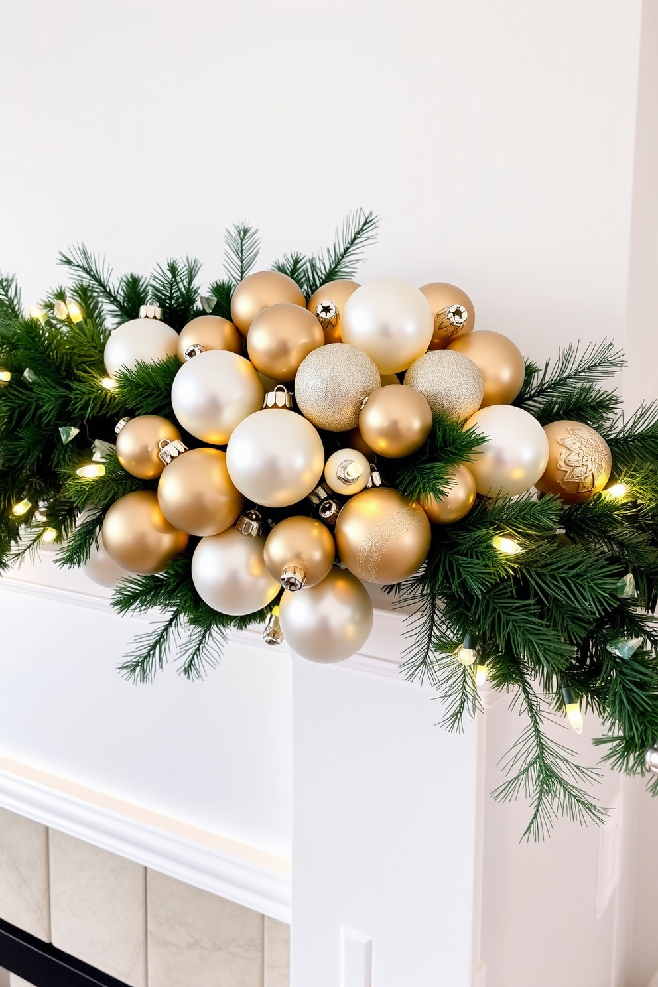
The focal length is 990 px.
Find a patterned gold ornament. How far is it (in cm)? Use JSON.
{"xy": [334, 385], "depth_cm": 79.6}
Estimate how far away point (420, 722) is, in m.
1.00
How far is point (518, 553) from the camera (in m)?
0.78
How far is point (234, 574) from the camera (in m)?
0.81
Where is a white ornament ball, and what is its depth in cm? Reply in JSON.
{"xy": [388, 323], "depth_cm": 83.0}
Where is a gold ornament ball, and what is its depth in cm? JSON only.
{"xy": [382, 536], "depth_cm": 76.1}
